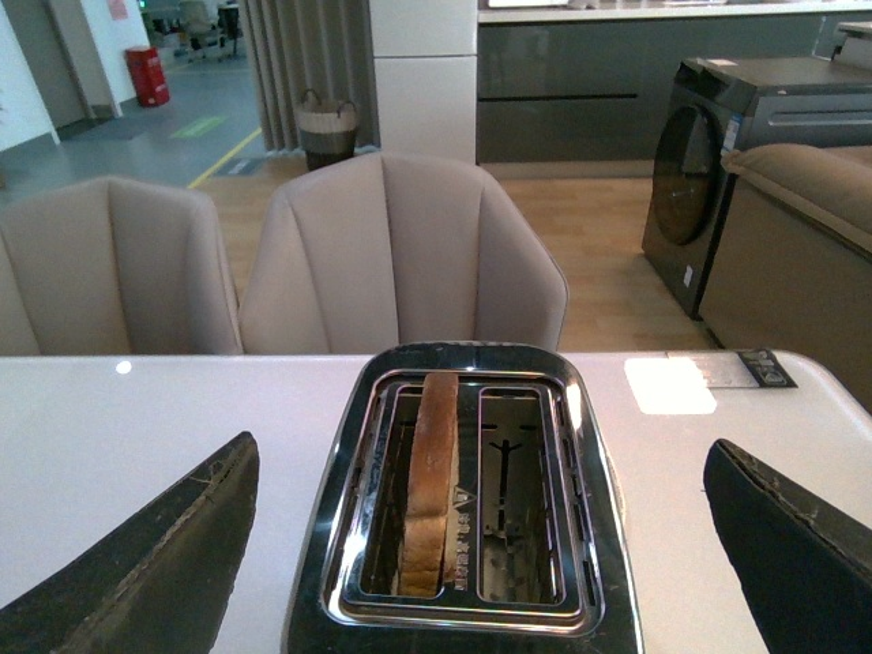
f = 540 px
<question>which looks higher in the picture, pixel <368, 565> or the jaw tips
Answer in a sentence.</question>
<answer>The jaw tips are higher in the picture.</answer>
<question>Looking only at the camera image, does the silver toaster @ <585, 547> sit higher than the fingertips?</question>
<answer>No.</answer>
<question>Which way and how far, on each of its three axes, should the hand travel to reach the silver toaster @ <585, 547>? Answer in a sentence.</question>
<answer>It's 6.2 cm right, 14.5 cm down and 9.4 cm forward.</answer>
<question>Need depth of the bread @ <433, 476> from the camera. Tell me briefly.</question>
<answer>Somewhere near 24.1 cm.</answer>
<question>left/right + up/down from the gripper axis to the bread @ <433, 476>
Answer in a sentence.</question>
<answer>The in-plane displacement from the gripper axis to the bread @ <433, 476> amounts to 0.9 cm left and 10.6 cm down.</answer>
